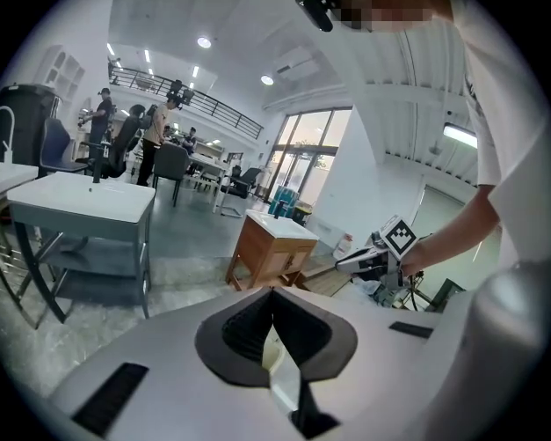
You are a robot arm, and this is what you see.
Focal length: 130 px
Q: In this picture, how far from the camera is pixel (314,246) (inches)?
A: 47.9 in
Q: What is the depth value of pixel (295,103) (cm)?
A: 454.7 cm
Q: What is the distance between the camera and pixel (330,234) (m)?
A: 3.215 m
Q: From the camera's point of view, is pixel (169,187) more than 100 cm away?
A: yes
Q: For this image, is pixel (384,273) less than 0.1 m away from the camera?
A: no
